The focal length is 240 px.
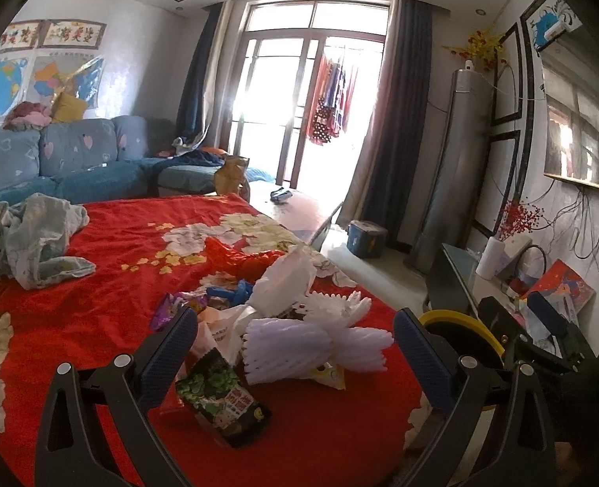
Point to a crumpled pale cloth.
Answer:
[34, 237]

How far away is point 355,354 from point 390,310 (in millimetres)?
166

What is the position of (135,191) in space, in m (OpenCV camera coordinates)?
(-1.401, -0.445, 1.690)

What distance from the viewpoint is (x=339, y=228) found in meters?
2.343

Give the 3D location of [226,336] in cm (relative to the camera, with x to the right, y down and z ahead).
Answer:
(-6.6, 8.4, 20.1)

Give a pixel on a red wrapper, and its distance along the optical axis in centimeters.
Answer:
(239, 256), 36.1 centimeters

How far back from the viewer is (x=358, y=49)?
210.8 centimetres

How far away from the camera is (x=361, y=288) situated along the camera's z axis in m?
0.394

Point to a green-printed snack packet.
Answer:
(223,398)

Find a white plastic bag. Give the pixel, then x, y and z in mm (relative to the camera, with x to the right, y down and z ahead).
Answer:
(286,284), at (-13, 43, 253)

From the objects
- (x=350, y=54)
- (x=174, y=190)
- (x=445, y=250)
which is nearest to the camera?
(x=445, y=250)

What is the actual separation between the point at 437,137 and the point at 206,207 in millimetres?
2021

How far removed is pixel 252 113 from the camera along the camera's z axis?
252.9 cm

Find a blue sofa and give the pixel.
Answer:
(82,162)

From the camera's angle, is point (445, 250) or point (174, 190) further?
point (174, 190)

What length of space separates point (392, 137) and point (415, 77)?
0.646 m

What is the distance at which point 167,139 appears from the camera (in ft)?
8.337

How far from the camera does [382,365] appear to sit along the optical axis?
0.702ft

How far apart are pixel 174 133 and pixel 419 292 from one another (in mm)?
3002

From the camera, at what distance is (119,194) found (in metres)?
1.510

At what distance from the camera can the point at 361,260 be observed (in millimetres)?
1898

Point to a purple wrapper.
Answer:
[172, 304]

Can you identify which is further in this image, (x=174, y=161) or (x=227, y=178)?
(x=174, y=161)
